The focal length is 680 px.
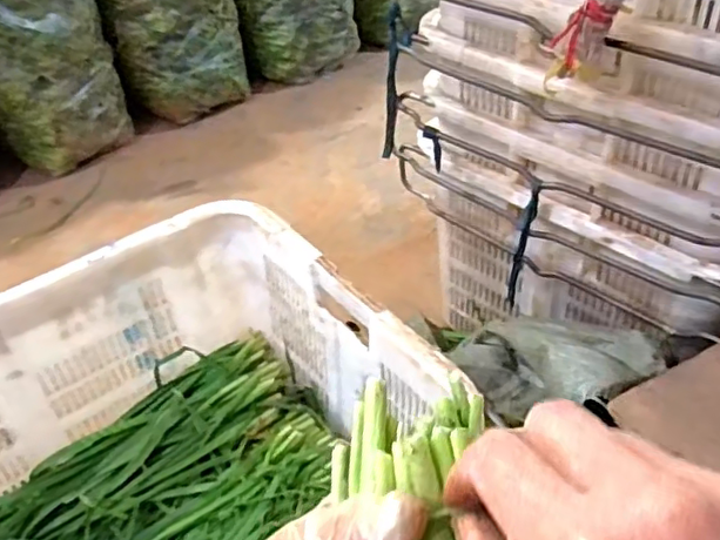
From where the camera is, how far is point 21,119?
145.6 cm

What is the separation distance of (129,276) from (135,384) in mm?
166

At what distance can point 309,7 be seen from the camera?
5.641 feet

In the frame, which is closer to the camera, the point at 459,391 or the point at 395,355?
the point at 459,391

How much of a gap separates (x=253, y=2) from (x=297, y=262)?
111.5cm

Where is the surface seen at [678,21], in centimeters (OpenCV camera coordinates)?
(28.7, -22.4, 61.3)

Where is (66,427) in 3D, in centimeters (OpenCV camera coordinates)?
(-36.0, 19.4, 84.6)

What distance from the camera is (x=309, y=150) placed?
159.6 centimetres

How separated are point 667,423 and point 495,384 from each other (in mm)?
243

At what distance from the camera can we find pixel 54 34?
1.397m

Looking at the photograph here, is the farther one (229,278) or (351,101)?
(351,101)

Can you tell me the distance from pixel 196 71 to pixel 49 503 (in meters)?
1.131

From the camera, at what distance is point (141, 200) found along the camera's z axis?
4.791 ft

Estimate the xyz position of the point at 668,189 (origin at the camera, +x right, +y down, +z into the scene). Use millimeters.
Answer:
(319, -83, 704)

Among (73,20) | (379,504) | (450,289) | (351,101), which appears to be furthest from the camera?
(351,101)

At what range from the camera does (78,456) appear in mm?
851

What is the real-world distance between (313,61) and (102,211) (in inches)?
26.99

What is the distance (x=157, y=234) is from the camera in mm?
782

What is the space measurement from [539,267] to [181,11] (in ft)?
3.763

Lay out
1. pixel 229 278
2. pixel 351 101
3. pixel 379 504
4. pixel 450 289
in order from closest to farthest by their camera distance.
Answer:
pixel 379 504 < pixel 229 278 < pixel 450 289 < pixel 351 101

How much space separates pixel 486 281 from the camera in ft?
3.248

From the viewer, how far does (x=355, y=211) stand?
4.642ft

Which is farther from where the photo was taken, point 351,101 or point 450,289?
point 351,101
